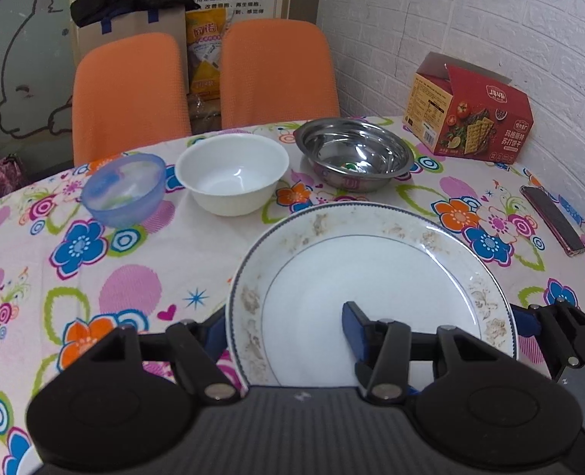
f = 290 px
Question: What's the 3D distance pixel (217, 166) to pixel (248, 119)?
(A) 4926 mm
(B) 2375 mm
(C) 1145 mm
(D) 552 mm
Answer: (D) 552 mm

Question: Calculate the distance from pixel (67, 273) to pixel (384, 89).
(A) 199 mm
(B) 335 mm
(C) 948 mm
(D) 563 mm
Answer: (C) 948 mm

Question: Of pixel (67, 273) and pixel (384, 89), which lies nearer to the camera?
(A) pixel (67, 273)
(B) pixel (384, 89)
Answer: (A) pixel (67, 273)

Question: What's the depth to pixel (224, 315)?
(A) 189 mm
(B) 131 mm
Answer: (B) 131 mm

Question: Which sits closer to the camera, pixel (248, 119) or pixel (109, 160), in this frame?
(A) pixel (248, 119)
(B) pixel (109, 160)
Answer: (B) pixel (109, 160)

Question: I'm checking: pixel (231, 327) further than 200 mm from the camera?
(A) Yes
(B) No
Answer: (B) No

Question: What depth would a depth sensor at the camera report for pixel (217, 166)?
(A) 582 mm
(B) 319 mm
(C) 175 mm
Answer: (B) 319 mm

